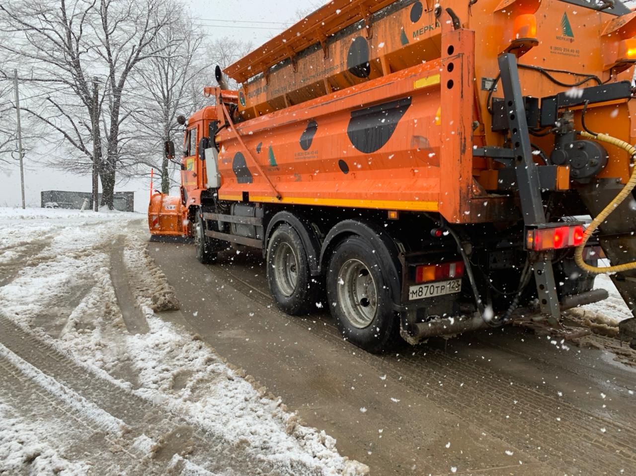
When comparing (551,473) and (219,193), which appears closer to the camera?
(551,473)

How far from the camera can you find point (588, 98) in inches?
116

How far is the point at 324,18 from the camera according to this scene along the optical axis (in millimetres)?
4332

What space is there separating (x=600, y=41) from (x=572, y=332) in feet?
7.93

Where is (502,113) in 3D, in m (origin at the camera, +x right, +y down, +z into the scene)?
(1.27, -0.86, 3.13)

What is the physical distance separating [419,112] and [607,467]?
2502 millimetres

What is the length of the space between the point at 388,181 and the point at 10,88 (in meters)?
26.5

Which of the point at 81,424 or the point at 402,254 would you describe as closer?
the point at 81,424

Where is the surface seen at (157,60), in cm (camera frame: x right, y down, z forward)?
(-934, -1033, 2634)

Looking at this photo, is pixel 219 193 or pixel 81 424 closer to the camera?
pixel 81 424

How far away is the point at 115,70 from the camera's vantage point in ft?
81.1

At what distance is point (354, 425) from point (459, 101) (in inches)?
87.0

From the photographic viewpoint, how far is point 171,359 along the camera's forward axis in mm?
3795

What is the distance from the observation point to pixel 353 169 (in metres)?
4.17

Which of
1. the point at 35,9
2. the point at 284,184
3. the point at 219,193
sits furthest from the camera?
the point at 35,9

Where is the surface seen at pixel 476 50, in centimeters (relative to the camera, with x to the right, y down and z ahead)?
(110, -130, 314)

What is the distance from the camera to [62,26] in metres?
23.0

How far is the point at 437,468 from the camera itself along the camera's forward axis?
2.44 metres

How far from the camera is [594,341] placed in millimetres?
4152

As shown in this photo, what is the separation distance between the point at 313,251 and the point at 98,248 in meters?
7.12

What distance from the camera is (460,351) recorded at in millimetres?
4082

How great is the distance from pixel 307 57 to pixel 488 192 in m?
2.59

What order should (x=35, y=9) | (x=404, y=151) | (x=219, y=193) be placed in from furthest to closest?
(x=35, y=9) > (x=219, y=193) > (x=404, y=151)
